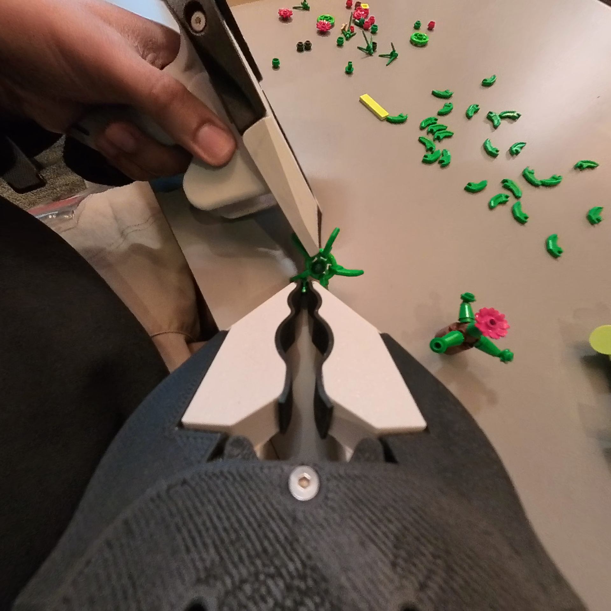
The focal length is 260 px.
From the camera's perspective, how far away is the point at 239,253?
16.9 centimetres

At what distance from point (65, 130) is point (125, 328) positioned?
0.114 metres

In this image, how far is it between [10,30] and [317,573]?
0.207 metres

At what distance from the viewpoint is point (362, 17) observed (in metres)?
0.274

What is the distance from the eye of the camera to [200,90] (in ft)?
0.393

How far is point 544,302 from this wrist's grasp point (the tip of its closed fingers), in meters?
0.154

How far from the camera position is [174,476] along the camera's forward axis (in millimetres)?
54

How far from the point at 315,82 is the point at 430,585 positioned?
1.053 feet

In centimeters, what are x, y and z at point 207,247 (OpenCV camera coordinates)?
(-6.5, -3.8, 16.9)

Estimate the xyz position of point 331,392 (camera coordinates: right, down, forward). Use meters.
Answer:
(0.007, 0.025, 0.072)

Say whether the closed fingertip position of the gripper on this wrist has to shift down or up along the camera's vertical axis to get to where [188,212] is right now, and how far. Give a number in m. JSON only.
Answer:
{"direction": "up", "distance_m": 0.050}

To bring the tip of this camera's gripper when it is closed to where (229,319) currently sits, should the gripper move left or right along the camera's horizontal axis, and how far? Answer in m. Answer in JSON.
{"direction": "left", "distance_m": 0.045}

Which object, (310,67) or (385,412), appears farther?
(310,67)

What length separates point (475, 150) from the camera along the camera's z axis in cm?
21.4

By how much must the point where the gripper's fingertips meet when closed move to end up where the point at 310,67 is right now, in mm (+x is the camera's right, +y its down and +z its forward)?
(4, -215, 95)

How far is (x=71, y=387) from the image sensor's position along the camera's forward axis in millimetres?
113

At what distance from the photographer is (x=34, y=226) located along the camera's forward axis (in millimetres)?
148

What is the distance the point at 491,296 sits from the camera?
0.540 ft

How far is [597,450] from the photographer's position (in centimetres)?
13.3

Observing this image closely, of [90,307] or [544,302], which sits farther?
[544,302]

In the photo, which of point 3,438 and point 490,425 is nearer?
point 3,438

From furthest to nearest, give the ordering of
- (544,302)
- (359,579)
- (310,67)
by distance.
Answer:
(310,67) > (544,302) > (359,579)

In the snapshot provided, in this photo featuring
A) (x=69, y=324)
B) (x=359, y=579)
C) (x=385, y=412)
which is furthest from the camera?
(x=69, y=324)

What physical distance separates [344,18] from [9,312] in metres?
0.400

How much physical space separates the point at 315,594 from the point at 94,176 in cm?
21.5

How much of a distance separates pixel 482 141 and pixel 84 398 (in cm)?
32.6

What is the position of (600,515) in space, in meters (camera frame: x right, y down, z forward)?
(0.141, 0.100, 0.123)
